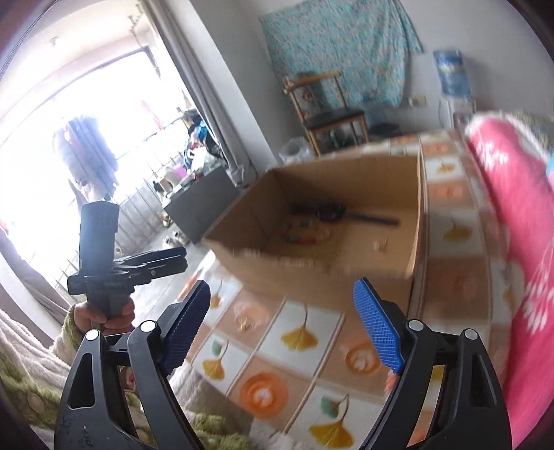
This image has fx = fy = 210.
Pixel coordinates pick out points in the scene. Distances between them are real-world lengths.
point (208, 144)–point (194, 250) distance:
3 ft
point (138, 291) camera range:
5 ft
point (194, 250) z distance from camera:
5 ft
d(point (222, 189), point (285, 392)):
5 ft
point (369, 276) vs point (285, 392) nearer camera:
point (369, 276)
